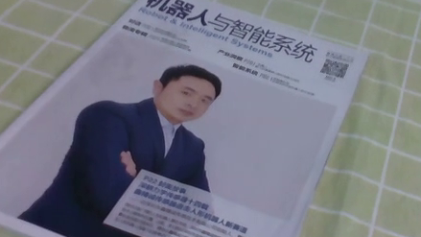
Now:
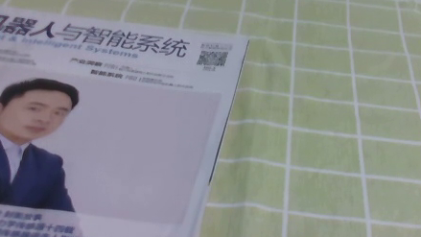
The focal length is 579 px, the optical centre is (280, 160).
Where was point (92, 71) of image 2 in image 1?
[234, 65]
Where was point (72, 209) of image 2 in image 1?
[208, 189]
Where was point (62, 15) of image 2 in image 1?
[214, 3]
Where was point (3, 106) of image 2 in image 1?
[163, 86]
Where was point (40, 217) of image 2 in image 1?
[184, 191]
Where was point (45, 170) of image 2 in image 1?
[191, 151]
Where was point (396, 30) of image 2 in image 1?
out of view
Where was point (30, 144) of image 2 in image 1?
[181, 125]
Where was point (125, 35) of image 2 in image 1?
[264, 32]
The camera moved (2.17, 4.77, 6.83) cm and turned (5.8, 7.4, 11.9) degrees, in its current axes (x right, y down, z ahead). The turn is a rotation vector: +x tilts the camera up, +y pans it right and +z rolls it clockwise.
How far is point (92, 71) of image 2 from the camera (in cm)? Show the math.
Match in image 1: (234, 65)
Lens distortion: small
Corrected for the turn = (234, 65) rotated by (-5.8, -7.4, -11.9) degrees = (146, 142)
Parallax in y = 142 - 71 = 71 px
Pixels from centre = 142 - 160 = -18 px
Depth = (focal length * move down - pixels from centre * move ahead) / parallax = (579 * 4.77 - (-18) * 6.83) / 71 = (2761.83 - (-122.94)) / 71 = 2884.77 / 71 = 40.6 cm
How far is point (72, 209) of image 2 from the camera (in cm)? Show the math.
Match in image 1: (208, 189)
Lens distortion: small
Corrected for the turn = (208, 189) rotated by (-5.8, -7.4, -11.9) degrees = (144, 272)
Parallax in x = 144 - 72 = 72 px
Pixels from centre = 144 - 280 = -136 px
Depth = (focal length * move right - pixels from centre * move ahead) / parallax = (579 * 2.17 - (-136) * 6.83) / 72 = (1256.43 - (-928.88)) / 72 = 2185.31 / 72 = 30.4 cm
